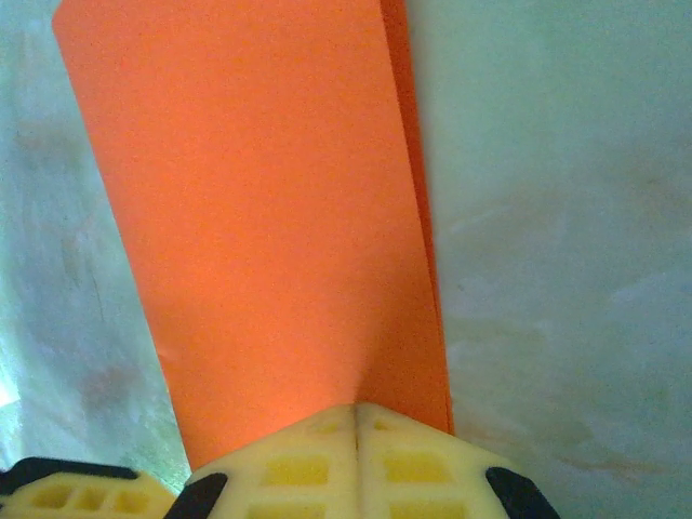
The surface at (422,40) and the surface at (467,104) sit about 0.013 m from each other.
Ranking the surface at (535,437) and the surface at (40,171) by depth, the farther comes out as the surface at (40,171).
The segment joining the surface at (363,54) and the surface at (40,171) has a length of 0.157 m.
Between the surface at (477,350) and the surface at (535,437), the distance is 0.017 m.
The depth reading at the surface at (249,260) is 0.101 m.
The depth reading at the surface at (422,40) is 0.067 m.
